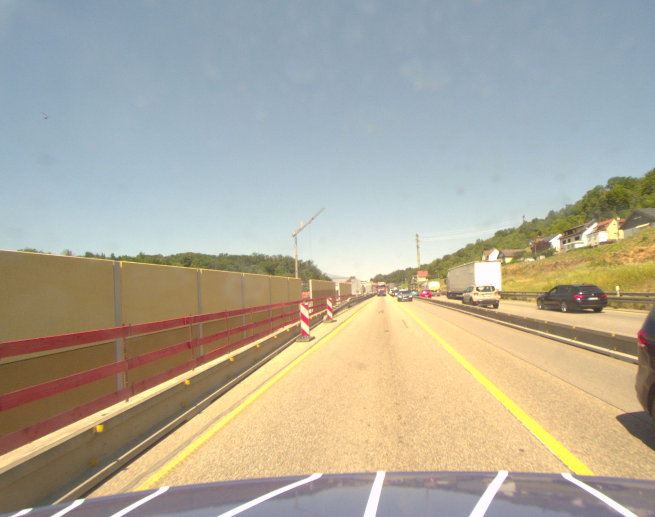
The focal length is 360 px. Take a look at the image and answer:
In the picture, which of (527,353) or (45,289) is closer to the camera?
(527,353)

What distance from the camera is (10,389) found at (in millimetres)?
8856

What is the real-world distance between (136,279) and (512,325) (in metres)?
13.1

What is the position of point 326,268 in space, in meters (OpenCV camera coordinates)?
(0.08, 0.33, 11.73)

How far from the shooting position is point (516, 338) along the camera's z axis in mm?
10269

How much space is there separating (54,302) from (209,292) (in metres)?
7.98

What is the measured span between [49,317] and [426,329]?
11.4 meters

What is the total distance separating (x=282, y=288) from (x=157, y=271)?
15755 mm

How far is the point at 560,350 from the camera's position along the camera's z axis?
26.0 feet

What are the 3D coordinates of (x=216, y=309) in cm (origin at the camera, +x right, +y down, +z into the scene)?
(-517, 254, 1848)

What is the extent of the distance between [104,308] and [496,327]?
43.7 feet

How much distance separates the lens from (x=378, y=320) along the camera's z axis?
61.2 feet

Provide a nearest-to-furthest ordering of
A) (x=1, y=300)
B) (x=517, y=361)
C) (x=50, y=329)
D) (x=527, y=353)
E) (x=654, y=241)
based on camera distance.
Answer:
(x=517, y=361), (x=527, y=353), (x=1, y=300), (x=50, y=329), (x=654, y=241)

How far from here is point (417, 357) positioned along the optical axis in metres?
8.26

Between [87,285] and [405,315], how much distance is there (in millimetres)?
15621

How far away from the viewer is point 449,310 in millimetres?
23721

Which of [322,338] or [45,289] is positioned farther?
[322,338]

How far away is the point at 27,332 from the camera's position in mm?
9398

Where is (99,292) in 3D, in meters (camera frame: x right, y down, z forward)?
(-6.46, 1.04, 11.64)

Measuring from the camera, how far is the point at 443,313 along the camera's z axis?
2089cm

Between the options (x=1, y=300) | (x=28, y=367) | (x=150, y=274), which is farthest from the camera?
(x=150, y=274)

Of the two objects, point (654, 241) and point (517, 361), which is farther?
point (654, 241)

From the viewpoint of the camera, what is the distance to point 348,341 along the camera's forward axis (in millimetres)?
11666
